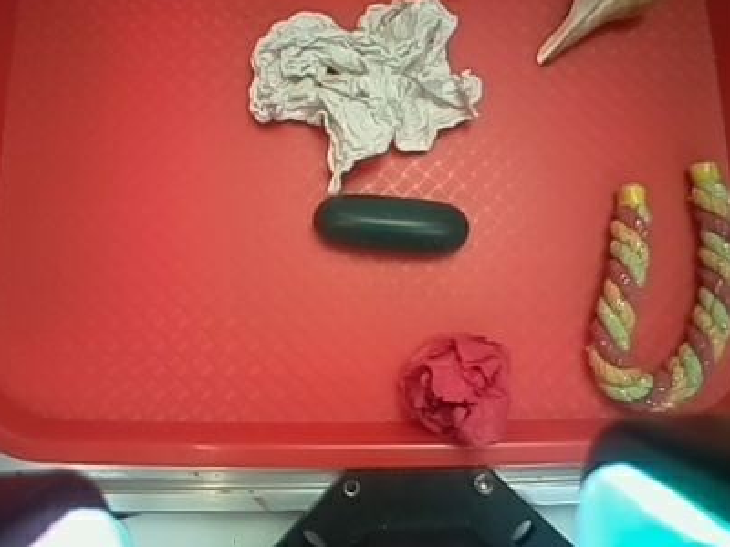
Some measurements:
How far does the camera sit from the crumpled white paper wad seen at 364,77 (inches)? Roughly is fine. 11
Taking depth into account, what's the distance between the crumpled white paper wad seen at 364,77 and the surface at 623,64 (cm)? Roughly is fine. 14
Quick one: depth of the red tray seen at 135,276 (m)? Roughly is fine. 0.29
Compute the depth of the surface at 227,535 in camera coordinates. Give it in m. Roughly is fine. 0.28
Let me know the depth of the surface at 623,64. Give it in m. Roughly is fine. 0.31
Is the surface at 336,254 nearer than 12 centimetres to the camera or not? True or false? false
